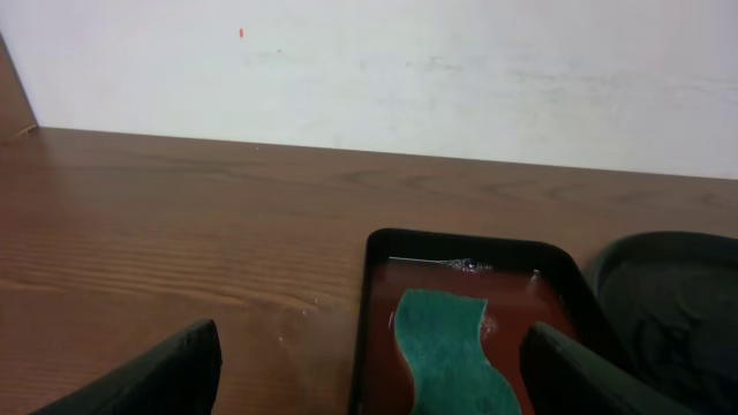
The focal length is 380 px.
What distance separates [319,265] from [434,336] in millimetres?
142

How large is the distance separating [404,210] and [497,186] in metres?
0.161

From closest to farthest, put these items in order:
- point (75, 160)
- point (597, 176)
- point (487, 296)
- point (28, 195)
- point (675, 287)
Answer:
point (487, 296) < point (675, 287) < point (28, 195) < point (75, 160) < point (597, 176)

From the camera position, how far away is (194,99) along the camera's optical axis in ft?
1.861

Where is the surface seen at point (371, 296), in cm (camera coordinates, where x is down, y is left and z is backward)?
(7.7, 0.0, -32.4)

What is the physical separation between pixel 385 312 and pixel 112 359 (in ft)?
0.667

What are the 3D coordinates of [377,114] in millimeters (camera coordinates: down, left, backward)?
(-143, -8, -574)

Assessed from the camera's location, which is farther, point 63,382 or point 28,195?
point 28,195

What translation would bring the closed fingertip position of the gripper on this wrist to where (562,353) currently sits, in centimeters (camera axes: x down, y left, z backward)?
(-0.4, -4.0, 1.8)

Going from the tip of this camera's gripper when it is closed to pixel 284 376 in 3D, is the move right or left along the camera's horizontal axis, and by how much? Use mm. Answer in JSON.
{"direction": "left", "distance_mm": 61}

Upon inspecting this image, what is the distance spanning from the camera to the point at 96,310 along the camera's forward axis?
300mm

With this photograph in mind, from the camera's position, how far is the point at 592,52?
20.78 inches

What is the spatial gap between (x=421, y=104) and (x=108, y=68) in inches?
18.34

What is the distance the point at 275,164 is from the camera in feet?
1.795

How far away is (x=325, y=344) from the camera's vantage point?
0.952 feet

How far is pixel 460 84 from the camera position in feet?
1.802

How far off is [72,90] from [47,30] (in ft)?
0.272

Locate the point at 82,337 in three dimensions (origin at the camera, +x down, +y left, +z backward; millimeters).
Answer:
(97, 218, -279)

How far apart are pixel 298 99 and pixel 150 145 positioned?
239 mm

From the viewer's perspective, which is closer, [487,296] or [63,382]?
[63,382]

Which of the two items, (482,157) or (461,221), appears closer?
(461,221)

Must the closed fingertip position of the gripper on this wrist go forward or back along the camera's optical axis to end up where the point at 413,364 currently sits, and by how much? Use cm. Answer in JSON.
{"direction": "forward", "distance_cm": 15.6}

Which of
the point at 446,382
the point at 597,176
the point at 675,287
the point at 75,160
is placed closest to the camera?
the point at 446,382

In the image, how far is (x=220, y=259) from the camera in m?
0.364

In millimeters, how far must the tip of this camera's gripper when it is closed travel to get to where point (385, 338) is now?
205

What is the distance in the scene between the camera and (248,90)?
55.7 centimetres

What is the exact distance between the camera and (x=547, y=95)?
22.00 inches
